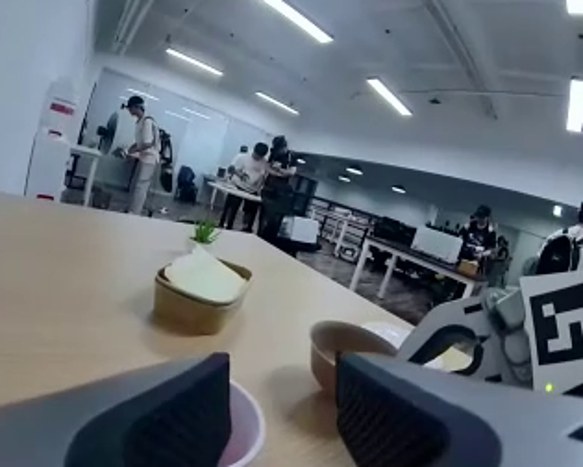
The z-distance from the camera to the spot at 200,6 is 141.0 in.
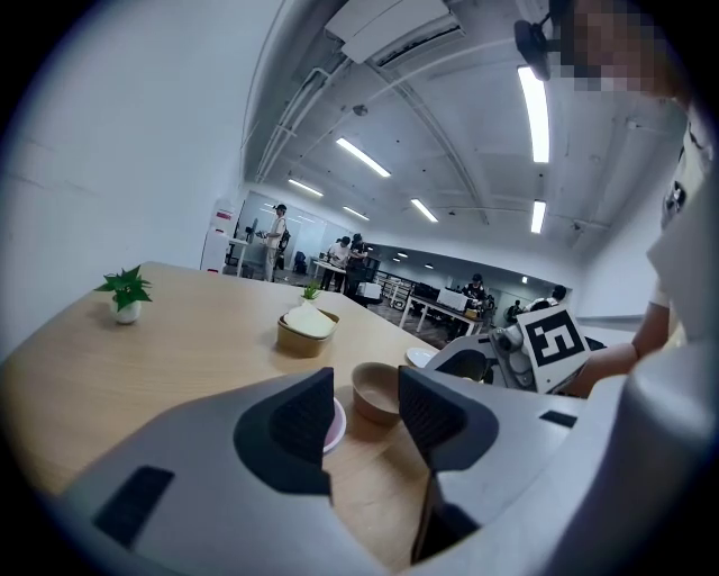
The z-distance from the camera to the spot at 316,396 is 3.0 in.
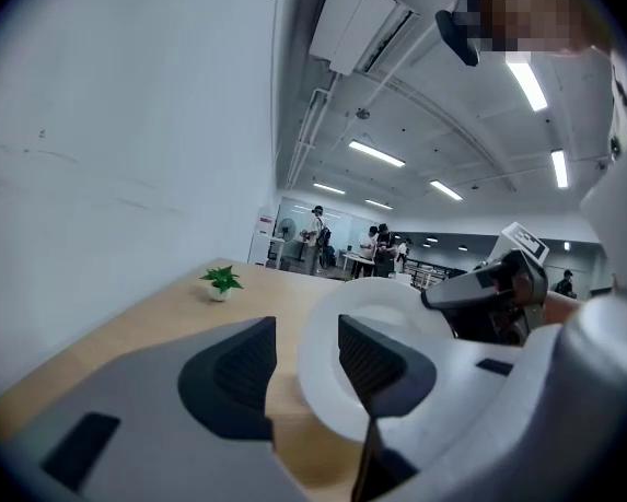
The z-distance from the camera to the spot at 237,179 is 39.9 in.
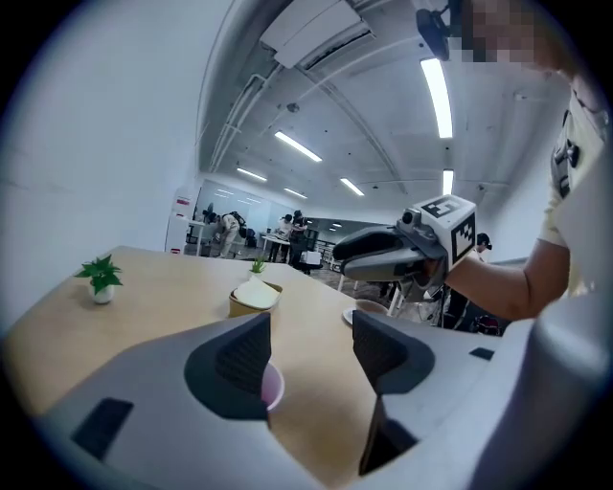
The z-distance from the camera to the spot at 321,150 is 149.6 in.
